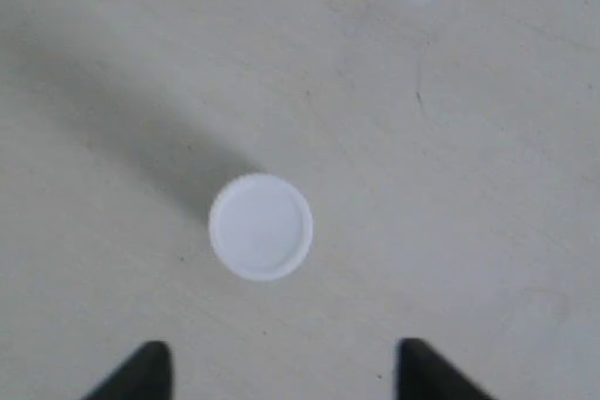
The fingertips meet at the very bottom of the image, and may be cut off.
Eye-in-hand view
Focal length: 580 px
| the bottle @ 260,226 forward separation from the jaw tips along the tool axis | 84 millimeters |
